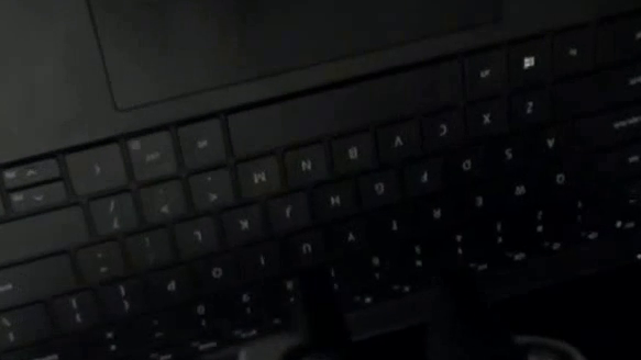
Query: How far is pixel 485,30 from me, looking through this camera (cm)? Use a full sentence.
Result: The depth of pixel 485,30 is 32.0 centimeters.
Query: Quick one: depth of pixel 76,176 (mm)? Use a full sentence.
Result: Seen from the camera, pixel 76,176 lies at a depth of 286 millimeters.
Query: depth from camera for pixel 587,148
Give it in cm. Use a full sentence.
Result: The distance from the camera to pixel 587,148 is 35.5 centimeters.
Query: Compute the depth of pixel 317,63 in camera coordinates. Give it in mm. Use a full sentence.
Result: The camera sees pixel 317,63 at a depth of 303 millimeters.
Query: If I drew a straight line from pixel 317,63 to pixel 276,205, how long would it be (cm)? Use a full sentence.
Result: The distance of pixel 317,63 from pixel 276,205 is about 5.7 centimeters.
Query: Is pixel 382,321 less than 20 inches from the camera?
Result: yes
